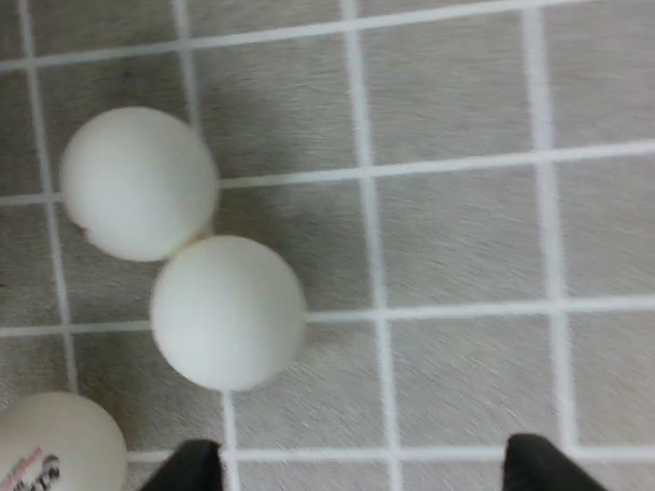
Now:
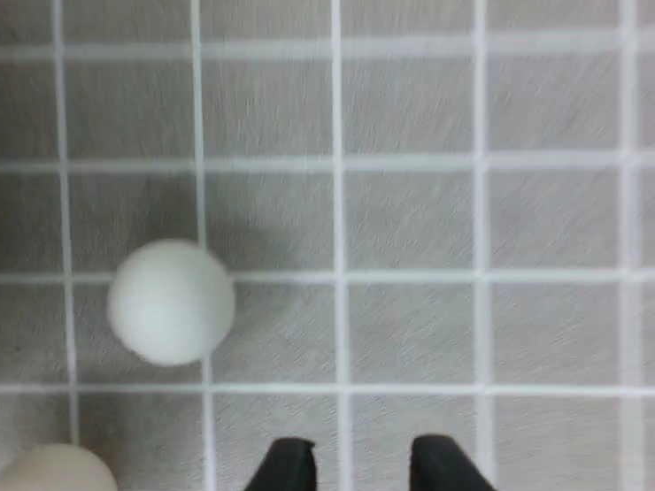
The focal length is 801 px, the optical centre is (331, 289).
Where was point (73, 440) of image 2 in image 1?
[70, 388]
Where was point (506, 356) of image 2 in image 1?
[584, 261]
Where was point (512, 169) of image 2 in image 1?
[581, 11]
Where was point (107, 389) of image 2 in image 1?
[105, 328]
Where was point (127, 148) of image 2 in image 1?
[101, 34]
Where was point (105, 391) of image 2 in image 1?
[103, 331]
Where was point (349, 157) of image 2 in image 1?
[364, 19]
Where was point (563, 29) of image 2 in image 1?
out of view
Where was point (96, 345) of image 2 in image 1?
[88, 277]
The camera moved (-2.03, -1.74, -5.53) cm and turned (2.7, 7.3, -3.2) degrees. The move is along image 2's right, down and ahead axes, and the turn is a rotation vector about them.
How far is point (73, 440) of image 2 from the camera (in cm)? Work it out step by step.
In image 1: (70, 388)
Lens distortion: small
Without the rotation = (70, 388) rotated by (-2.7, -7.3, 3.2) degrees = (-57, 414)
Disparity in x = -57 − 73 = -130 px
Pixels from centre = -57 − 331 = -388 px
Depth = (focal length × move right − pixels from centre × move ahead) ÷ disparity = (801 × (-2.03) − (-388) × (-5.53)) ÷ (-130) = (-1626.03 − 2145.64) ÷ (-130) = -3771.67 ÷ (-130) = 29.0 cm
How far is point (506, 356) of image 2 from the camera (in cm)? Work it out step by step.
In image 1: (584, 261)
Lens distortion: small
Without the rotation = (584, 261) rotated by (-2.7, -7.3, 3.2) degrees = (476, 310)
Disparity in y = 310 − 356 = -46 px
Pixels from centre = 310 − 289 = 21 px
Depth = (focal length × move down − pixels from centre × move ahead) ÷ disparity = (801 × (-1.74) − 21 × (-5.53)) ÷ (-46) = (-1393.74 − (-116.13)) ÷ (-46) = -1277.61 ÷ (-46) = 27.8 cm
